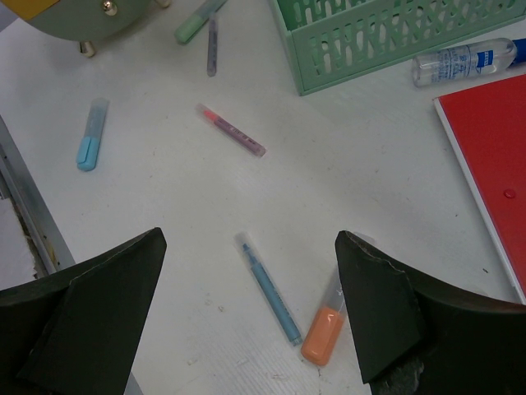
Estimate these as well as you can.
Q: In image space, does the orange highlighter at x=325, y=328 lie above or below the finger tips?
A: below
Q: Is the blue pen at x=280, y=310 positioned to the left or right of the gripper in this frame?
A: right
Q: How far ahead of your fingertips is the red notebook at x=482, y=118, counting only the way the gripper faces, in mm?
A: 168
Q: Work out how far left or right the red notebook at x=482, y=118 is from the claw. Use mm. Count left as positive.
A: -210
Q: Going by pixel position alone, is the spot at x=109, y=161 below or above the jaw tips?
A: above
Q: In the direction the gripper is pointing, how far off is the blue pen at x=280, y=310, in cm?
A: 2.6
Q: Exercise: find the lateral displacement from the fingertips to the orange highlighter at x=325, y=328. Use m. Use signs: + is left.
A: -0.058
